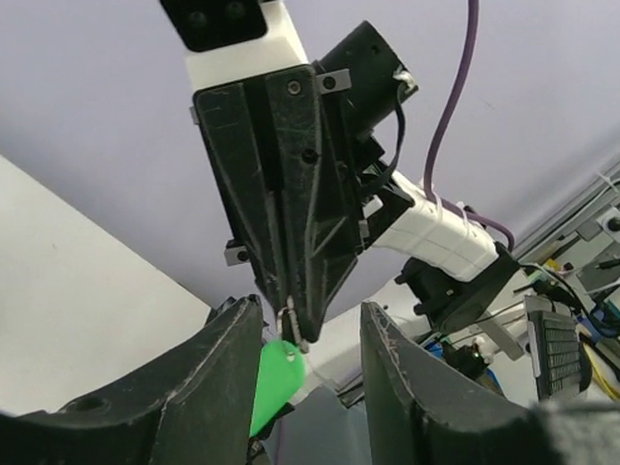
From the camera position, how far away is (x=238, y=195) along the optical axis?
0.22m

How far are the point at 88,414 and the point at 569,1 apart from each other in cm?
80.3

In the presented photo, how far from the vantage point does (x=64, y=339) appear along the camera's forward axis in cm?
60.4

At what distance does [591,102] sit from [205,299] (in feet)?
2.34

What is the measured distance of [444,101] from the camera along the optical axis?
0.74 meters

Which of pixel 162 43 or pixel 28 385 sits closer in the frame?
pixel 28 385

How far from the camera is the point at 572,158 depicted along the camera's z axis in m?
0.76

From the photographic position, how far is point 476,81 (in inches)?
28.64

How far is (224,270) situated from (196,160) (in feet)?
0.66

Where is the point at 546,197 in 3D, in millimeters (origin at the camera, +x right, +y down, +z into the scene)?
(384, -56, 791)

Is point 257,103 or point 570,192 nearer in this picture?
point 257,103

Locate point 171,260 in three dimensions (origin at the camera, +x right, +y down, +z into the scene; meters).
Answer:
(-0.244, 0.050, 0.879)

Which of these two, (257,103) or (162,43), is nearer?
(257,103)

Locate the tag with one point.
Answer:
[277, 378]

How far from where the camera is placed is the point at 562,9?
0.68m

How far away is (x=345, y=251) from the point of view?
25.8 centimetres

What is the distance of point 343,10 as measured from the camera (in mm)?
700

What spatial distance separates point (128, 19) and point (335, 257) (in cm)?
63.3
